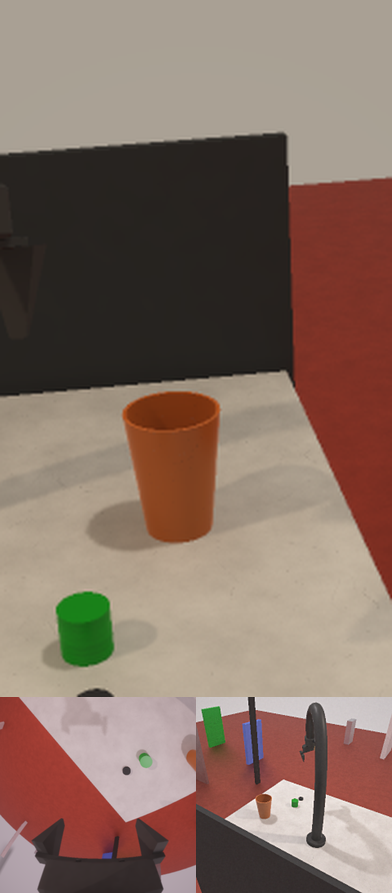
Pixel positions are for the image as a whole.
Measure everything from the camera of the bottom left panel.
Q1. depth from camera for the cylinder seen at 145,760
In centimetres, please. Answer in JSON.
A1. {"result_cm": 29.5}

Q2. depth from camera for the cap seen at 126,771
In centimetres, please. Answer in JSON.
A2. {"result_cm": 35.7}

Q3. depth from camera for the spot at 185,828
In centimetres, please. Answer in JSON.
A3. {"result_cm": 135.3}

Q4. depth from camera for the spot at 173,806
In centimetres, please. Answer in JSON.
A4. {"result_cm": 118.4}

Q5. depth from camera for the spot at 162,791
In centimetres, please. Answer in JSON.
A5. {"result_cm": 37.6}

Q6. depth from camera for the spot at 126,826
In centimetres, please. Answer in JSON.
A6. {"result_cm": 157.9}

